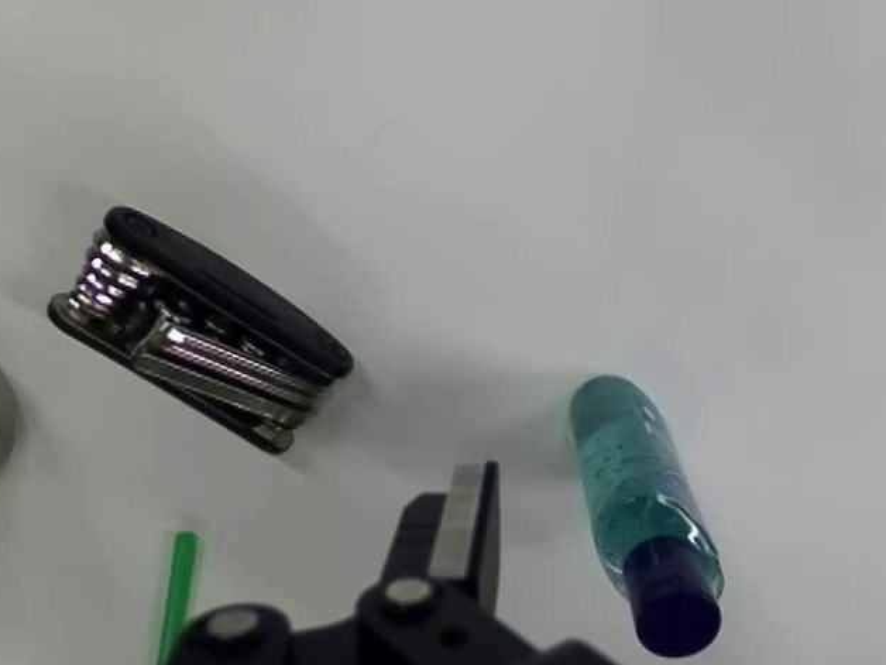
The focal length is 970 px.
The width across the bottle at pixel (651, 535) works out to 31 millimetres.
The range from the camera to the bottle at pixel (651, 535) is 274 millimetres.
